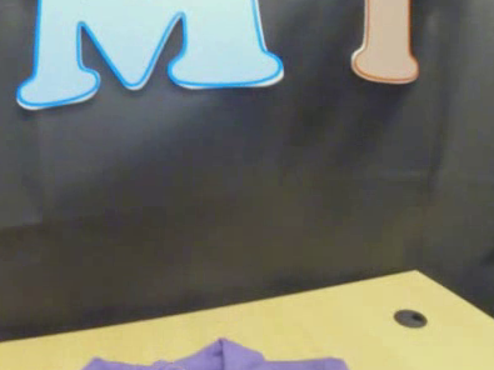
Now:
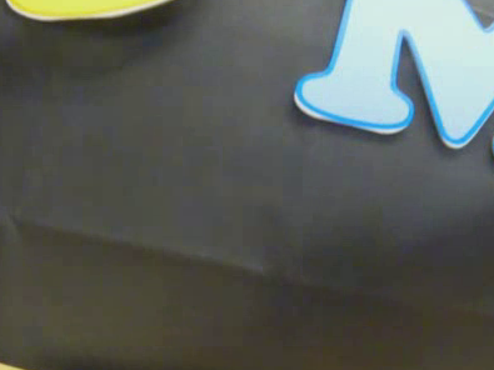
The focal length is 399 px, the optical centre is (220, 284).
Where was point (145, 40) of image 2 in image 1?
out of view
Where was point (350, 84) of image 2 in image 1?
[51, 76]
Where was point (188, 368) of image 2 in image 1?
[30, 309]
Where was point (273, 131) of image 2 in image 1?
[15, 128]
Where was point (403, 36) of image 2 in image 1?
[81, 26]
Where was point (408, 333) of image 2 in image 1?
[169, 232]
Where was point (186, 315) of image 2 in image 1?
[11, 271]
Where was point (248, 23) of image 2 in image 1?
out of view
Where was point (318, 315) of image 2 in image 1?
[93, 240]
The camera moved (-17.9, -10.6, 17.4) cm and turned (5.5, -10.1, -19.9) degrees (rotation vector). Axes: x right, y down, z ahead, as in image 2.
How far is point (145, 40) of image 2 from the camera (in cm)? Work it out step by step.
Same point in image 1: out of view, so can't triangulate
Estimated depth: about 37.9 cm
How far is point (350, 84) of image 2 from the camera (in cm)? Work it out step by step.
Same point in image 1: (51, 76)
Lens distortion: too large to triangulate
Estimated depth: about 36.1 cm
